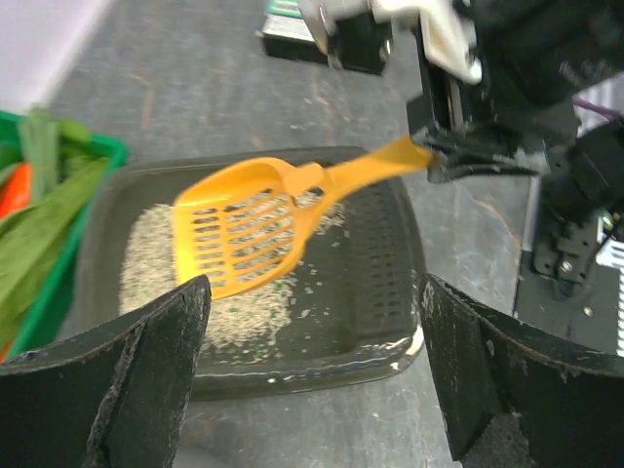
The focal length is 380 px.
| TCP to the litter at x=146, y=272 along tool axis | 18.5 cm |
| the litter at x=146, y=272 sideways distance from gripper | left by 20.5 cm |
